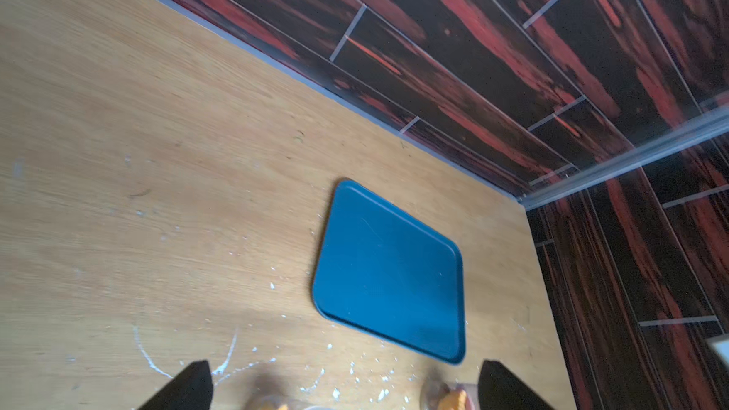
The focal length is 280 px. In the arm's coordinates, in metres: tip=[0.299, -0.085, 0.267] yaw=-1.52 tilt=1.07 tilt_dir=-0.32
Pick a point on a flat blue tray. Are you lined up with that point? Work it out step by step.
Flat blue tray: at (389, 272)
Where the gripper would land if it went straight down: (203, 376)
Error right in the picture: about 0.256 m
Error up in the picture: about 0.143 m
Picture right, in the arm's axes = (cos(yaw), sin(yaw)) = (cos(-1.52), sin(-1.52)) = (0.051, -0.999)
Picture up, in the arm's axes = (-sin(yaw), cos(yaw)) = (0.999, 0.051)
Move = error right * picture right + error up * picture up = 0.256 * (0.051, -0.999) + 0.143 * (0.999, 0.051) = (0.156, -0.248) m
Target = tip + move = (0.299, -0.085) + (0.156, -0.248) = (0.455, -0.333) m
Length of the move = sqrt(0.156^2 + (-0.248)^2) = 0.293 m
Lined up (within 0.02 m)? 0.293 >= 0.02, so no
